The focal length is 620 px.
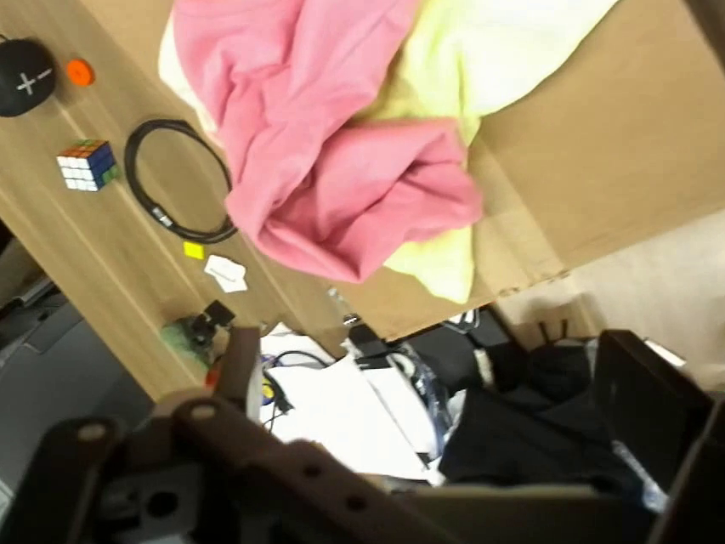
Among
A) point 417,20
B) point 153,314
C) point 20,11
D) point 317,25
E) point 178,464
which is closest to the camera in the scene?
point 178,464

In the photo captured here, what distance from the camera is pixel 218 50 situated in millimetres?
413

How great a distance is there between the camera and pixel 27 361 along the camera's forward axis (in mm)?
1463

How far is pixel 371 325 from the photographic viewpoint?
2.093 feet

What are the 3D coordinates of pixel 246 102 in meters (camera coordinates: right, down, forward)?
(-0.081, -0.119, 0.431)

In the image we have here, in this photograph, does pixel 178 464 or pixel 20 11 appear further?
pixel 20 11

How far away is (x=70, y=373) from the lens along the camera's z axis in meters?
1.512

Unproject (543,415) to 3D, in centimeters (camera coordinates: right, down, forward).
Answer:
(24.2, 19.3, 86.6)

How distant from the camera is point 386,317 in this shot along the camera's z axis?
624 mm

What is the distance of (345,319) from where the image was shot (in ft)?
3.385

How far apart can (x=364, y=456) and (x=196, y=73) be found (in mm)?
896

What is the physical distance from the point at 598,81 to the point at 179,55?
284mm

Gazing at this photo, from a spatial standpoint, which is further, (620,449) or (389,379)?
(389,379)

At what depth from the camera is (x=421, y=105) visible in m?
0.450

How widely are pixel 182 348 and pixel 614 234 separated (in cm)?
86.0

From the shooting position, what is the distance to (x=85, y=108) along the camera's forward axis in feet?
3.064

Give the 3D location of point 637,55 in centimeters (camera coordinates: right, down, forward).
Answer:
(17.4, -13.8, 41.3)

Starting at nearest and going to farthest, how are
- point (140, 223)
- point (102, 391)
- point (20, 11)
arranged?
1. point (20, 11)
2. point (140, 223)
3. point (102, 391)

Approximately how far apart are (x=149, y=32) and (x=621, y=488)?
0.801m

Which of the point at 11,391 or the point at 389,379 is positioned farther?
the point at 11,391

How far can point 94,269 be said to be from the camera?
1170 millimetres

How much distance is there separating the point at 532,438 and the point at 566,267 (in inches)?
16.93

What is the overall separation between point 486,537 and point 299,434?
3.931 ft
